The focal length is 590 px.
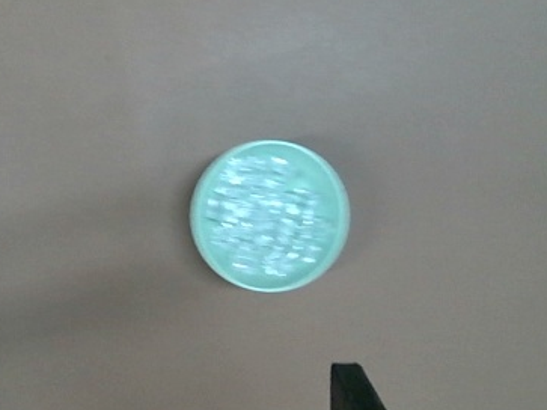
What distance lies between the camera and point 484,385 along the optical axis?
0.63m

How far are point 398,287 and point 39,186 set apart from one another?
0.37 meters

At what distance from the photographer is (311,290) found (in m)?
0.59

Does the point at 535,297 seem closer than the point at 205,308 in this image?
No

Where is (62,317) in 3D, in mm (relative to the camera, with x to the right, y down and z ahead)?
(-209, 112, 564)

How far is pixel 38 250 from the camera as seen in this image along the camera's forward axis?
1.810ft

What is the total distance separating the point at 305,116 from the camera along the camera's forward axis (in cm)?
56.7

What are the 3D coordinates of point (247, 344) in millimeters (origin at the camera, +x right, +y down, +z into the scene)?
(-27, 138, 592)

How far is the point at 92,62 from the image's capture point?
53.3 cm

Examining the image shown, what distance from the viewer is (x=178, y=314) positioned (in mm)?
579

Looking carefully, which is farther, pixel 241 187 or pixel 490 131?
pixel 490 131

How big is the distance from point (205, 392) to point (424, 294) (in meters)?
0.24

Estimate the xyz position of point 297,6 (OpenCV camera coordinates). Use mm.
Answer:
(23, -189, 551)

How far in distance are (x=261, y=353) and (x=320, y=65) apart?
289mm

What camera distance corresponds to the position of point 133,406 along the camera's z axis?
1.925ft

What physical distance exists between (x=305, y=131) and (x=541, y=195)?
242 mm

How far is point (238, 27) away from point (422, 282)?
12.14 inches

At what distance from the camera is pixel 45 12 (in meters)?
0.52

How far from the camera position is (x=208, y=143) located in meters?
0.56

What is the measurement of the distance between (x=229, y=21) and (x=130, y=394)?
0.38 metres
